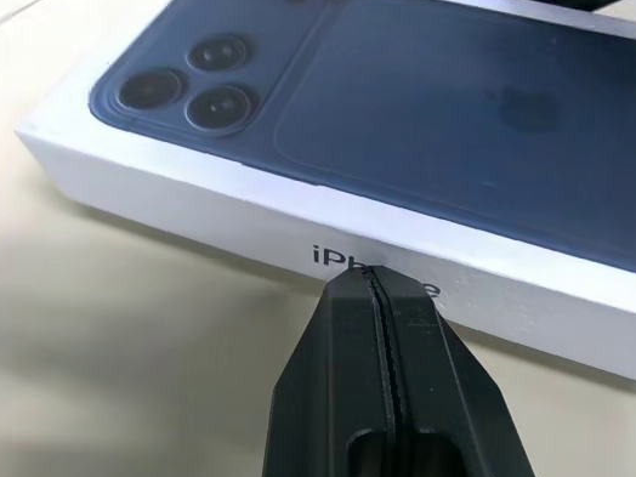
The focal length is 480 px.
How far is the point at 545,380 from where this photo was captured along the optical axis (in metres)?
0.115

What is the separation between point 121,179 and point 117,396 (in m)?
0.050

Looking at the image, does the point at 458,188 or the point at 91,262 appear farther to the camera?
the point at 91,262

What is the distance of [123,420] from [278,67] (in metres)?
0.089

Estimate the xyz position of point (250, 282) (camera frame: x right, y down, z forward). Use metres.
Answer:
(-0.018, 0.012, 0.128)

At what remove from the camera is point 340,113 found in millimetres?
105

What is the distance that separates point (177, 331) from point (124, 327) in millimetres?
14

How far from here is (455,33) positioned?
0.407 ft

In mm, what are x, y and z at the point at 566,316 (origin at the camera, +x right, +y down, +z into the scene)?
(46, 14, 87)

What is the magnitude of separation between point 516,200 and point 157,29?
97mm

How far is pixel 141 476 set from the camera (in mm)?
100

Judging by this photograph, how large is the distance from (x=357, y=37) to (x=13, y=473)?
0.420ft

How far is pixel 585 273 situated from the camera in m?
0.083

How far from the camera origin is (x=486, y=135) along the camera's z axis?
10.2 cm

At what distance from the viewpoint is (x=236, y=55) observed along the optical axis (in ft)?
0.381

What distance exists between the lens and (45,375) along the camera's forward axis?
112mm

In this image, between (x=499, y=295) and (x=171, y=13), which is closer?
(x=499, y=295)

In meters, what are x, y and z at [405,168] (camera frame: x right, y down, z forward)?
(0.018, -0.014, 0.096)

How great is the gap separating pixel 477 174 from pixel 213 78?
6.4cm

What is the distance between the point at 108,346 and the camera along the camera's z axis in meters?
0.116

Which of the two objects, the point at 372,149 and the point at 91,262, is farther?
the point at 91,262
